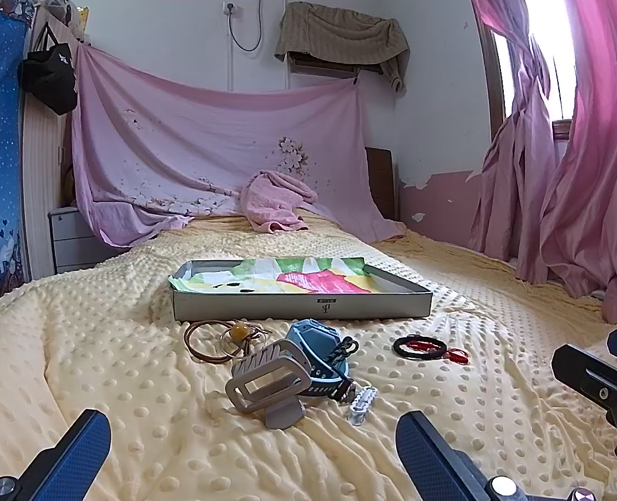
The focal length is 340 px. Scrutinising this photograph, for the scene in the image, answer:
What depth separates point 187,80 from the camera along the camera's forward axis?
5.815ft

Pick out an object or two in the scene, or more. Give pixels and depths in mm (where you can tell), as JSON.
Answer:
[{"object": "white hair clip", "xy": [361, 403], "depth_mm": 245}, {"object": "amber bead", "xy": [241, 332], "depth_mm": 312}, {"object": "pink towel", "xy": [275, 202], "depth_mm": 1479}, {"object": "shallow grey tray", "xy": [304, 307], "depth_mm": 399}, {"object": "black hair tie", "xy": [416, 346]}, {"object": "blue watch", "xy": [317, 343], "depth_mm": 304}]

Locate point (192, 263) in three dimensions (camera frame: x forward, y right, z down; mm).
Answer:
(593, -209, 21)

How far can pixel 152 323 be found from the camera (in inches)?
13.92

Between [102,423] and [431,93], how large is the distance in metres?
2.04

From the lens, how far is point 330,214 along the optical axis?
1645mm

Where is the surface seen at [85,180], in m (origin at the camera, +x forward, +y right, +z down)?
(1.359, -1.032, -0.388)

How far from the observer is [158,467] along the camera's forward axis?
160 mm

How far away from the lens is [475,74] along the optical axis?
133.2cm

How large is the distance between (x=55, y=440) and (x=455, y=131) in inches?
72.05

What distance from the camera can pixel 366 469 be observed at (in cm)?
17.4

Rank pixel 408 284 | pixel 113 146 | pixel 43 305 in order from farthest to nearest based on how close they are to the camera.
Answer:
pixel 113 146 > pixel 408 284 > pixel 43 305

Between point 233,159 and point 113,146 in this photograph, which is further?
point 233,159

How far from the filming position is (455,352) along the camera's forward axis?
1.118 feet

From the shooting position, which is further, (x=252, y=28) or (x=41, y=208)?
(x=252, y=28)

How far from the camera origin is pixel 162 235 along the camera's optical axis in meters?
1.29

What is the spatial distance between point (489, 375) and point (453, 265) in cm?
97.4

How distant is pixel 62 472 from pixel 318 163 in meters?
2.00
